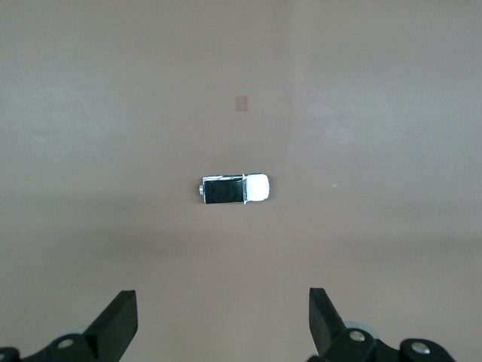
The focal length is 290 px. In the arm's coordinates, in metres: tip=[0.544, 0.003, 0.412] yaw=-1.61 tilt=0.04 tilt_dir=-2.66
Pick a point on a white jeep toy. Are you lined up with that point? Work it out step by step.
White jeep toy: at (235, 189)
Where the gripper would land: (233, 193)
Offset right in the picture ~ 0.004 m
Offset up in the picture ~ 0.007 m
Picture right, in the arm's axes = (cos(yaw), sin(yaw)) = (cos(-1.61), sin(-1.61)) = (-0.039, -0.999)
Picture up, in the arm's axes = (-sin(yaw), cos(yaw)) = (0.999, -0.039)
Move = offset right * picture right + offset up * picture up = 0.004 * (-0.039, -0.999) + 0.007 * (0.999, -0.039) = (0.007, -0.004) m
Target = tip + move = (0.544, 0.003) + (0.007, -0.004) = (0.551, -0.001) m
Distance to move = sqrt(0.007**2 + (-0.004)**2) = 0.008 m
Lined up (within 0.02 m)? 0.008 < 0.02, so yes
